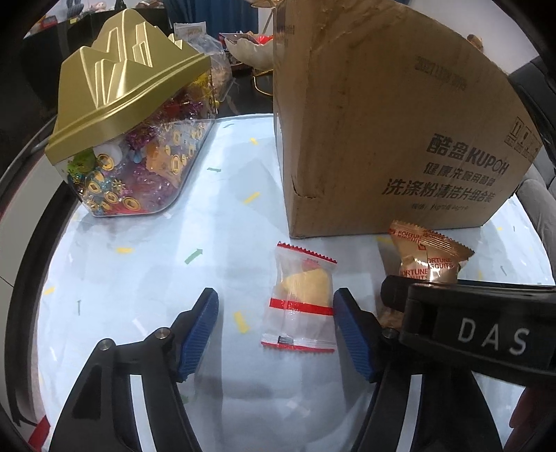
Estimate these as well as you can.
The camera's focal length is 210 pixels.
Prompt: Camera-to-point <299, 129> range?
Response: About 8.7 centimetres.

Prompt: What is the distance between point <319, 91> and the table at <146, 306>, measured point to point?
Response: About 15.6 centimetres.

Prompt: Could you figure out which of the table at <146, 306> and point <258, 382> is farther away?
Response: The table at <146, 306>.

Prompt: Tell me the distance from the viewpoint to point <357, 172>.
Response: About 9.9 centimetres.

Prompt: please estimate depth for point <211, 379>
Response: About 9.8 centimetres.

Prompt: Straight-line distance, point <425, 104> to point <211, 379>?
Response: About 17.6 centimetres.

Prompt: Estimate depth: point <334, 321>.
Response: About 11.4 centimetres.

